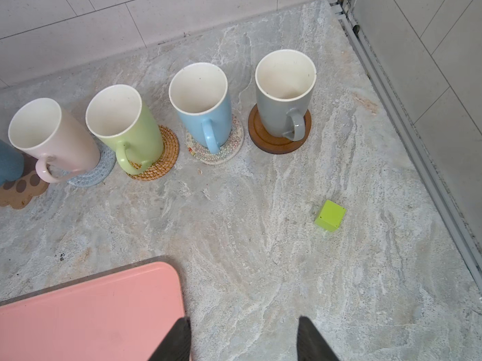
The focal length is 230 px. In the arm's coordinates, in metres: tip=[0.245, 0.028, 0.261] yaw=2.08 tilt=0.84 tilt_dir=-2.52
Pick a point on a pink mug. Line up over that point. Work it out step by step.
Pink mug: at (63, 138)
Going straight down, the gripper lands at: (261, 303)
Error right in the picture ≈ -0.280 m
Error up in the picture ≈ 0.207 m
Picture right, in the arm's axes = (cos(yaw), sin(yaw)) = (cos(2.08), sin(2.08)) = (-0.487, 0.873)
Picture up, in the arm's axes = (-sin(yaw), cos(yaw)) = (-0.873, -0.487)
Move = error right · picture right + error up · picture up = -0.280 · (-0.487, 0.873) + 0.207 · (-0.873, -0.487) = (-0.044, -0.345) m
New position = tip + move = (0.245, 0.028) + (-0.044, -0.345) = (0.201, -0.317) m
Length of the move = √((-0.044)² + (-0.345)²) = 0.348 m
Lined up before the move (within 0.02 m)? 0.348 ≥ 0.02, so no
